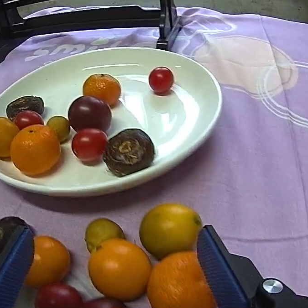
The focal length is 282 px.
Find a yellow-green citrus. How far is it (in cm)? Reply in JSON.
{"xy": [170, 230], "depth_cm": 16.4}
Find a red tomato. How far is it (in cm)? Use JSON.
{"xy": [58, 303], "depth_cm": 14.6}
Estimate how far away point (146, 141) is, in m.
0.221
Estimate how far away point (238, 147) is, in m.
0.243
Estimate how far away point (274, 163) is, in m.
0.221
